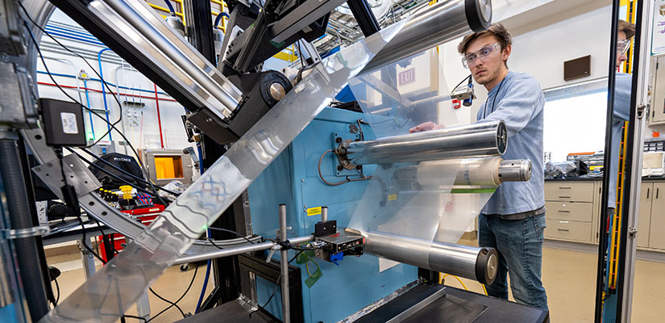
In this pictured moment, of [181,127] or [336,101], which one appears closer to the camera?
[336,101]

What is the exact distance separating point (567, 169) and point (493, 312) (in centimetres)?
321

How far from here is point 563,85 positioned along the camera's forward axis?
3012 mm

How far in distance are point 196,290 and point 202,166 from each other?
60.4 inches

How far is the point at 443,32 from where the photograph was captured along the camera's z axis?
561 mm

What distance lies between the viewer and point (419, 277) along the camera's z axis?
3.92ft

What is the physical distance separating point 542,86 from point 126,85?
18.1 ft

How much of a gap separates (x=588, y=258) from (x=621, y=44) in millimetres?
2406

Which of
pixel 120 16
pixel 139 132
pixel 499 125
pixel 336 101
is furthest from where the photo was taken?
pixel 139 132

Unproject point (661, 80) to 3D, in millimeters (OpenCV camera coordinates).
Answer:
(3424, -843, 2582)

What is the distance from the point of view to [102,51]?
301 cm

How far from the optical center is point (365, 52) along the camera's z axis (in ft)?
2.11

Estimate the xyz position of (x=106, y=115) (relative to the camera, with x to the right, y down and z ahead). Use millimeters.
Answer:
(-2918, -589, 3207)

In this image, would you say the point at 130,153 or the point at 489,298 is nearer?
the point at 489,298

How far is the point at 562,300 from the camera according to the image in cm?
175

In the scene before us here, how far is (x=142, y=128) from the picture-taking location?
352cm

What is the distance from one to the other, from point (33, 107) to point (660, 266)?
4.15 metres

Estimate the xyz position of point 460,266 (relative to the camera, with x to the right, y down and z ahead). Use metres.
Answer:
(0.30, 0.25, 0.59)

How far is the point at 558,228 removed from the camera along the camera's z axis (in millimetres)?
2838

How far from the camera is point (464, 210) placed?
914 mm

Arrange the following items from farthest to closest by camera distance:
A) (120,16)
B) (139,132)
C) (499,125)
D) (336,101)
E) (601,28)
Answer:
(139,132) → (601,28) → (336,101) → (499,125) → (120,16)

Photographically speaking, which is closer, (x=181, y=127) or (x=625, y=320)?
(x=625, y=320)

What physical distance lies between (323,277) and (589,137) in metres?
4.10
